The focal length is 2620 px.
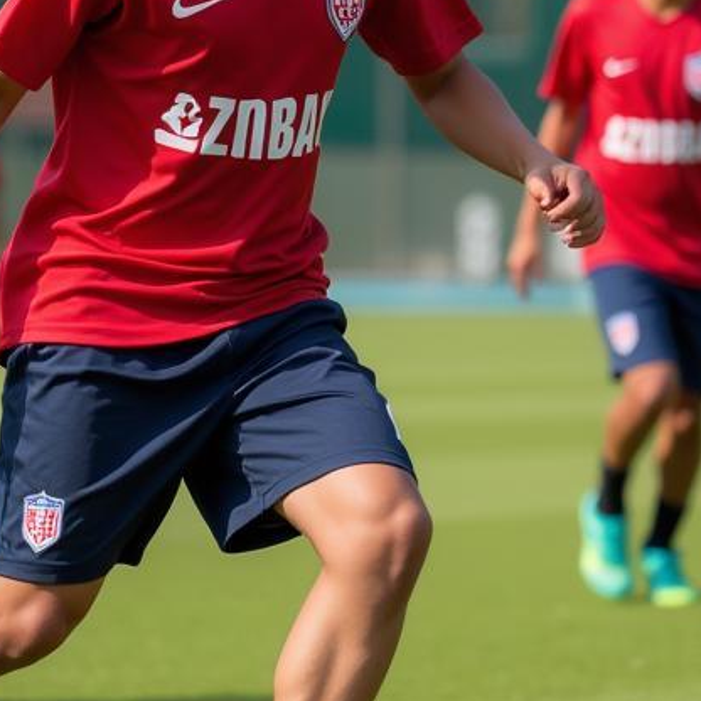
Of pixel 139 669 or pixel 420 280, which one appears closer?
pixel 139 669

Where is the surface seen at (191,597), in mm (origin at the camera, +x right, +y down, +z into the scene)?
(-562, 870, 9262)

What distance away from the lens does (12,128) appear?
100ft

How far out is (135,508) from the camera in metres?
4.43

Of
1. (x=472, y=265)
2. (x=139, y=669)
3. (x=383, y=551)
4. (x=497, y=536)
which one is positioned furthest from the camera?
(x=472, y=265)

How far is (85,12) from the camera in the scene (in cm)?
436

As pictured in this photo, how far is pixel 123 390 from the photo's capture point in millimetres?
4430

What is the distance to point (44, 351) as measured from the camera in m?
4.47

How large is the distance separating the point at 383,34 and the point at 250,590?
15.8 feet

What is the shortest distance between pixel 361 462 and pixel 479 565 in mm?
5712

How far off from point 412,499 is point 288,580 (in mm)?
5395

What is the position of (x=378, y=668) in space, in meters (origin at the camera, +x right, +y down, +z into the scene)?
(0.05, 0.53, 4.36)

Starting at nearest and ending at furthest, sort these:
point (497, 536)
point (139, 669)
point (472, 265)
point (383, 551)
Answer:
point (383, 551) < point (139, 669) < point (497, 536) < point (472, 265)

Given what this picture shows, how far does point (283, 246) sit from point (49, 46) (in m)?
0.55

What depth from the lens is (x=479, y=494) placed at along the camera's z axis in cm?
1245

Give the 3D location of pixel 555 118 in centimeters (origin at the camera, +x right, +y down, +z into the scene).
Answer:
(70, -80, 902)

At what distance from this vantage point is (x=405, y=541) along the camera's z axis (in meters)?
4.29

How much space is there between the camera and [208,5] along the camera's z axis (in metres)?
4.40

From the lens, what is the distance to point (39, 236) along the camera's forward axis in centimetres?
455

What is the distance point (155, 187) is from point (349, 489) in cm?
62

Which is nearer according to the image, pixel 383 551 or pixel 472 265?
pixel 383 551

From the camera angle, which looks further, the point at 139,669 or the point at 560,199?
the point at 139,669

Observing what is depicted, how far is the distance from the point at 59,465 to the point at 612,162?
15.5 ft
